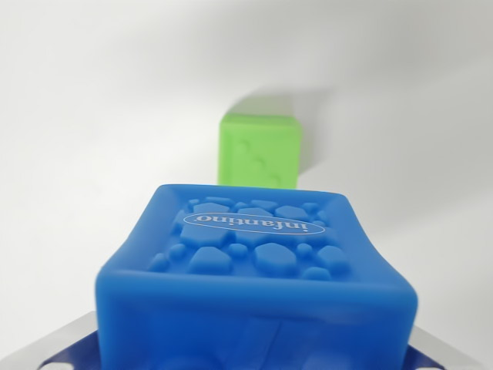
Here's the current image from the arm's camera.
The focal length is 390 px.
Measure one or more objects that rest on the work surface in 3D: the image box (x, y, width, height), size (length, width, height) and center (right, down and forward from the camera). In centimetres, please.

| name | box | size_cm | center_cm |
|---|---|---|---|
| green rubber block | [219, 114, 83, 75] | [5.2, 4.4, 5.2] | [0.9, -2.7, 27.9] |

